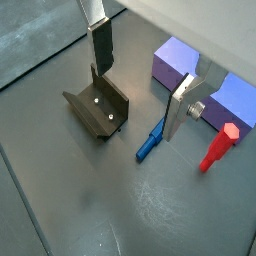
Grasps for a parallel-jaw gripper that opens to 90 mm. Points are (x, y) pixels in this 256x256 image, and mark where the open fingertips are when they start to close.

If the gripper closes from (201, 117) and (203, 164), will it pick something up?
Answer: No

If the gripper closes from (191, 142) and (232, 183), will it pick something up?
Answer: No

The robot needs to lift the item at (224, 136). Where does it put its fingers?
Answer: [[209, 132], [233, 158]]

